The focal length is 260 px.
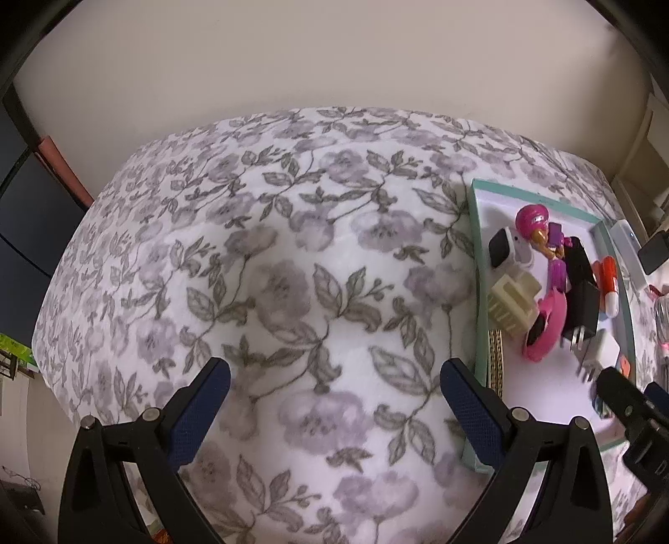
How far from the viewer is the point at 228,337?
0.777ft

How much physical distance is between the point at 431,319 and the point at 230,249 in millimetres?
234

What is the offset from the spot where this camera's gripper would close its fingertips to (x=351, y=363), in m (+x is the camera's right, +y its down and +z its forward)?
(0.015, 0.030, 0.082)

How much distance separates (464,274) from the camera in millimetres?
233

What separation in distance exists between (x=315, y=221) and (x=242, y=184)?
14.8 cm

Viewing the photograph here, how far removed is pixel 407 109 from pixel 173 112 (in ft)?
1.981

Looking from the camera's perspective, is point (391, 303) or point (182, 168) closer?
point (391, 303)

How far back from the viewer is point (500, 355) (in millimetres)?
173

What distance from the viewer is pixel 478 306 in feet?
0.696

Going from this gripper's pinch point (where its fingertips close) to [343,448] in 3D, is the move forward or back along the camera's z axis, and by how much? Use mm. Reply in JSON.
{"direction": "forward", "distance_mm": 50}

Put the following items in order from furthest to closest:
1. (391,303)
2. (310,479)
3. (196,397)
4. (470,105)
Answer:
(470,105)
(391,303)
(310,479)
(196,397)

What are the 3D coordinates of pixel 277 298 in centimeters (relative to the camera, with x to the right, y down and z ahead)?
(-5.5, 1.2, 24.9)

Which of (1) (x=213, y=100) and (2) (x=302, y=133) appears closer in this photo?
(2) (x=302, y=133)

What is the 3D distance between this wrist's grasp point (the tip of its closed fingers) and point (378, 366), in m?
0.092

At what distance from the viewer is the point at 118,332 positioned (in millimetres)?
258

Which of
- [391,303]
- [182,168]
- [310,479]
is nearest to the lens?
[310,479]

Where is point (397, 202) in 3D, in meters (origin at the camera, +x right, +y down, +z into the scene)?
(0.075, -0.099, 0.284)

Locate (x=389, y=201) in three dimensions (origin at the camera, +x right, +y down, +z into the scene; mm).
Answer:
(65, -100, 285)

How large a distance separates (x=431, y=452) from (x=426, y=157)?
1.169 feet

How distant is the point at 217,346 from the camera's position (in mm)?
234

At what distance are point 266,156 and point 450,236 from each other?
30.2 cm

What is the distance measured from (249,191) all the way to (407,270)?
0.240 m

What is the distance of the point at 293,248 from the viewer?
27.4 cm

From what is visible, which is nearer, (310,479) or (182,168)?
(310,479)

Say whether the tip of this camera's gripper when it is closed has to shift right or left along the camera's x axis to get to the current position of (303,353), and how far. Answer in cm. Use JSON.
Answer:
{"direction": "left", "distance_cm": 2.6}

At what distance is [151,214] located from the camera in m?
0.358

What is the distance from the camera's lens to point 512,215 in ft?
0.830
